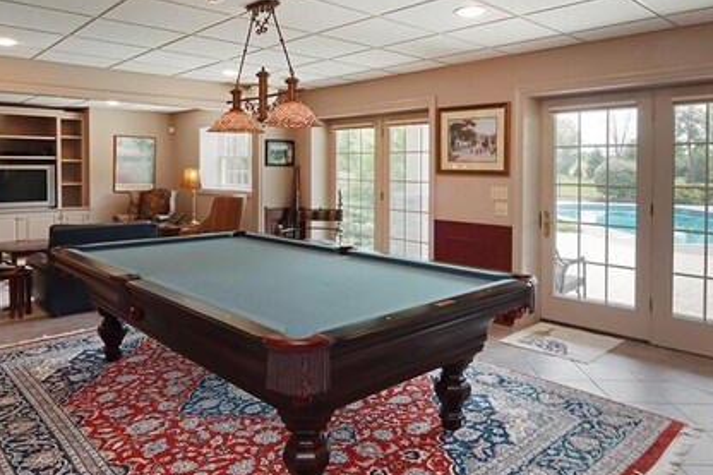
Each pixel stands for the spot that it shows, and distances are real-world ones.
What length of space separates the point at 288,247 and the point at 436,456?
6.35ft

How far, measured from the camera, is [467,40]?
175 inches

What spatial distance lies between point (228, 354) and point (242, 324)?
0.82 feet

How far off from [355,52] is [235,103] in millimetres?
1652

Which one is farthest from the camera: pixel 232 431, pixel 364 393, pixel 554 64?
pixel 554 64

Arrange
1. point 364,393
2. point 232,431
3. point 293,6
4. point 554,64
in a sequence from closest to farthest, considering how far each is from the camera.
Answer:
point 364,393 → point 232,431 → point 293,6 → point 554,64

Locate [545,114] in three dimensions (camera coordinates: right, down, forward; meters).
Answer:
(1.65, -1.07, 5.12)

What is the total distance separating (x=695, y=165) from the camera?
4.23m

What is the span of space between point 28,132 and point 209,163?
282 centimetres

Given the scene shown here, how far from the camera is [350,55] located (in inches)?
199

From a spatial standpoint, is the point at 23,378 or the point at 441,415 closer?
the point at 441,415

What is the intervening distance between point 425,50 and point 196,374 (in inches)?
121

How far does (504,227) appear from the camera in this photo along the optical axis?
16.9 ft

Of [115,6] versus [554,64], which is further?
[554,64]

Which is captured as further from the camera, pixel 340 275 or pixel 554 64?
pixel 554 64

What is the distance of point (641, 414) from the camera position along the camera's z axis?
3211 millimetres

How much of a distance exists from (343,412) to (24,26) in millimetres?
3393

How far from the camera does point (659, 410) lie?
328cm

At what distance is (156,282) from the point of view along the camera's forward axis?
2988mm

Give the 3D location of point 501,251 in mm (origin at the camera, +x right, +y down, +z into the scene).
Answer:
(1289, 124, 5200)

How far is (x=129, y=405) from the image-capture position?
3371mm

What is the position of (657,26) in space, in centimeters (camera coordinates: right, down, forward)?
(204, -142, 396)

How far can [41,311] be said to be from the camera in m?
5.72
